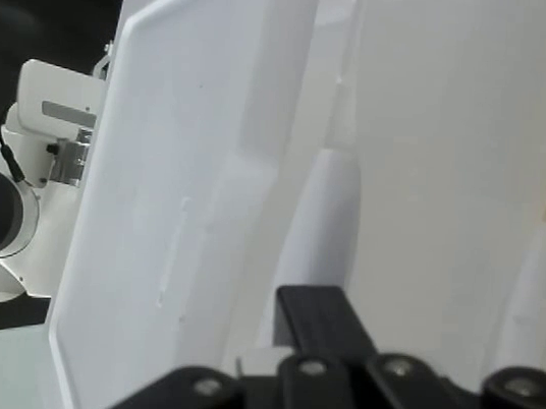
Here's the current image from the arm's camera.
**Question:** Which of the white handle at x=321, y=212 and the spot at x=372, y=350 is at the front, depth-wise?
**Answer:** The spot at x=372, y=350 is the nearer one.

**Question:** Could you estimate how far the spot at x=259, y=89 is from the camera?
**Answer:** 214 mm from the camera.

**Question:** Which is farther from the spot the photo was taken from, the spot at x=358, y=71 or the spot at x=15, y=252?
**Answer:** The spot at x=15, y=252 is the farther one.

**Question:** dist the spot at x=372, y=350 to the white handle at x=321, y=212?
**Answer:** It comes to 75 mm.

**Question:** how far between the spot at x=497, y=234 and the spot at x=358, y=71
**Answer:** Just about 67 mm.

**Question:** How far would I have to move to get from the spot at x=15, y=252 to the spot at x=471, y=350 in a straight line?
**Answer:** roughly 674 mm

